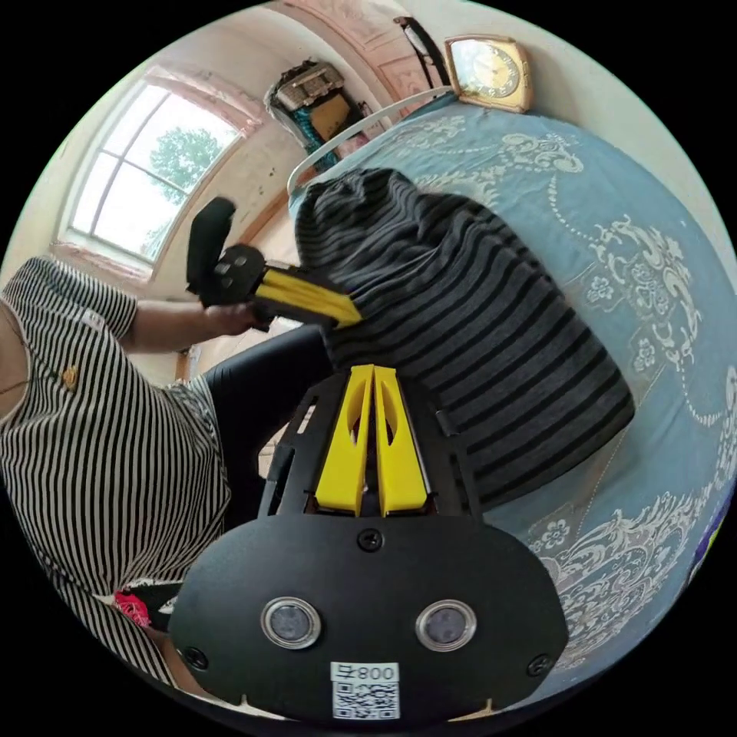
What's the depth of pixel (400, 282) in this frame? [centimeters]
34.5cm.

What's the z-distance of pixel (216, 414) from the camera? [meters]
0.402m.

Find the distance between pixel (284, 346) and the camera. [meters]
0.454m.

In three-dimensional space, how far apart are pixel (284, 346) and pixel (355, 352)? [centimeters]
20.3cm.

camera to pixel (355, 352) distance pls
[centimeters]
34.3cm.

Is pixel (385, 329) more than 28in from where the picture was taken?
No.

